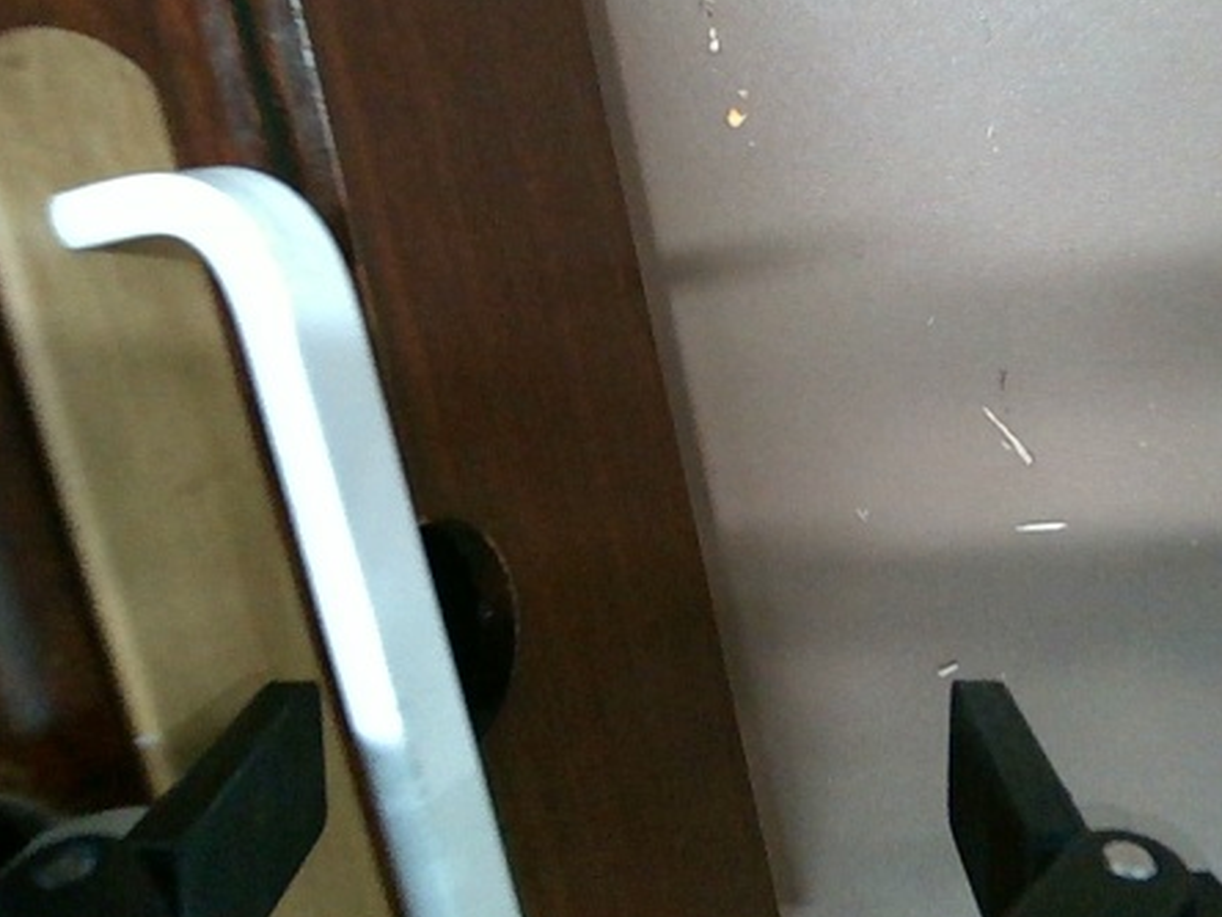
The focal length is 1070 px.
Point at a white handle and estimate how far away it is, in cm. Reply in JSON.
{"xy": [265, 243], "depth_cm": 12.2}
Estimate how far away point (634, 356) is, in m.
0.26
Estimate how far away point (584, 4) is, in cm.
26.9
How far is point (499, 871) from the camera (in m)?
0.14
